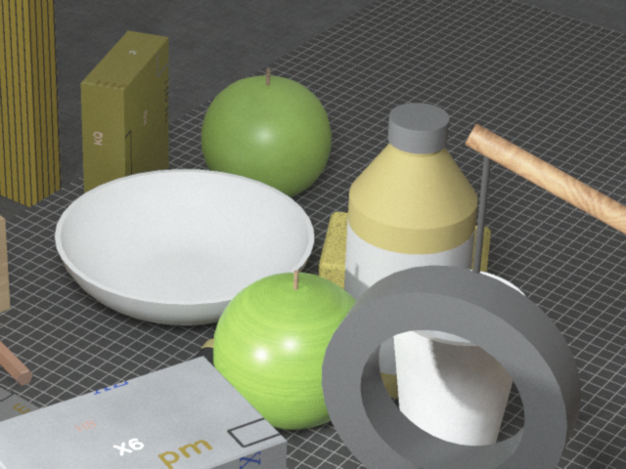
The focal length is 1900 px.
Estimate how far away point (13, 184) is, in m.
2.36
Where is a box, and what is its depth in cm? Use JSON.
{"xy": [126, 110], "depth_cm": 110.3}
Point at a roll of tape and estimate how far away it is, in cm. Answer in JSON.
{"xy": [472, 319], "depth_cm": 80.6}
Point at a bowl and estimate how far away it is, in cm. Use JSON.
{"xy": [180, 242], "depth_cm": 111.5}
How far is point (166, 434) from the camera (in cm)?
70.9
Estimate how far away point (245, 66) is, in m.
2.72
